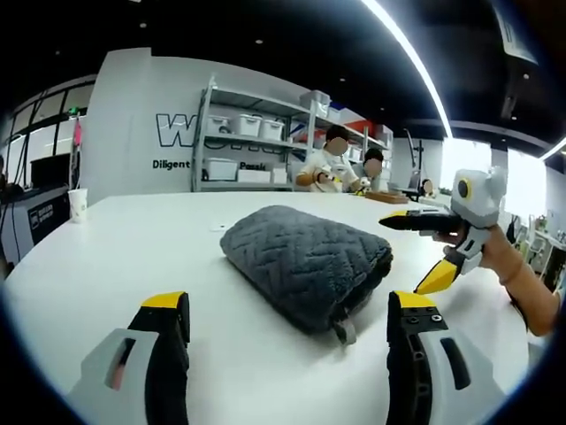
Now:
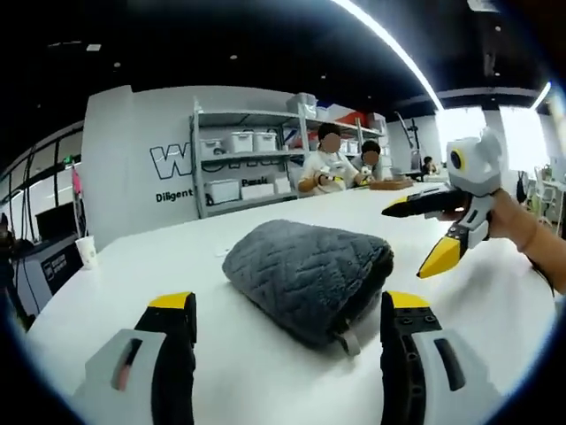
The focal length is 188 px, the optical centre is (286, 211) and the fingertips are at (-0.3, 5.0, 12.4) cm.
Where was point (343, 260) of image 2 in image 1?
[352, 252]
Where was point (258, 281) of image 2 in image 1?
[263, 259]
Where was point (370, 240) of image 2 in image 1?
[376, 239]
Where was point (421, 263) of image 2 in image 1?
[420, 281]
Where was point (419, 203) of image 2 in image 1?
[417, 220]
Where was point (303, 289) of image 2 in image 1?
[313, 273]
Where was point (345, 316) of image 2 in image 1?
[345, 305]
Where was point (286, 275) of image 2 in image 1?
[296, 258]
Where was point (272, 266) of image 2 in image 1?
[280, 248]
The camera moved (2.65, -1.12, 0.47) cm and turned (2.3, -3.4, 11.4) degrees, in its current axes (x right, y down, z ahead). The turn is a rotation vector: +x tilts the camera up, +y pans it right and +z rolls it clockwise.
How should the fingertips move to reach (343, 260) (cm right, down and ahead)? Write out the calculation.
Same point in image 1: (352, 252)
Lens distortion: small
Corrected for the turn = (352, 252) rotated by (-2.3, 3.4, -11.4) degrees = (373, 246)
Parallax in x = 373 - 343 = 30 px
Pixels from centre = 373 - 286 = 87 px
Depth = (focal length * move right - pixels from centre * move ahead) / parallax = (188 * 2.65 - 87 * 0.47) / 30 = (498.2 - 40.89) / 30 = 457.31 / 30 = 15.2 cm
Right of the camera ≈ 4.8 cm
Down from the camera ≈ 4.2 cm
Offset = (right, down, depth) - fingertips = (4.8, 4.2, 15.2) - (-0.3, 5.0, 12.4) = (5.1, -0.8, 2.8) cm
Between the fingers? no
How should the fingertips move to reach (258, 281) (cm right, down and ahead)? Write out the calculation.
Same point in image 1: (263, 259)
Lens distortion: small
Corrected for the turn = (263, 259) rotated by (-2.3, 3.4, -11.4) degrees = (285, 269)
Parallax in x = 285 - 258 = 27 px
Pixels from centre = 285 - 286 = -1 px
Depth = (focal length * move right - pixels from centre * move ahead) / parallax = (188 * 2.65 - (-1) * 0.47) / 27 = (498.2 - (-0.47)) / 27 = 498.67 / 27 = 18.5 cm
Right of the camera ≈ -2.9 cm
Down from the camera ≈ 7.2 cm
Offset = (right, down, depth) - fingertips = (-2.9, 7.2, 18.5) - (-0.3, 5.0, 12.4) = (-2.6, 2.2, 6.1) cm
Between the fingers? no
